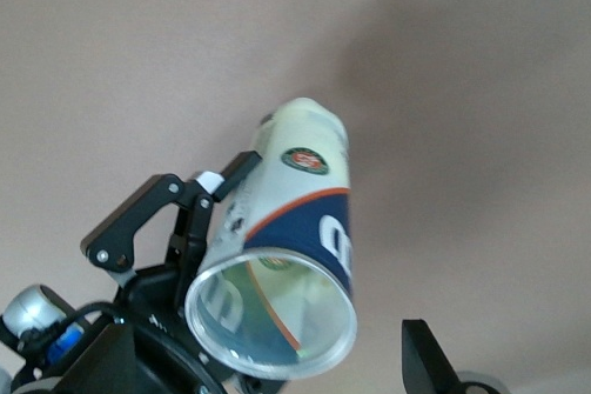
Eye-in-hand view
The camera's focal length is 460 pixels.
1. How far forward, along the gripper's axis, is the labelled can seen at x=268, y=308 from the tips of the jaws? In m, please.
0.044 metres more.
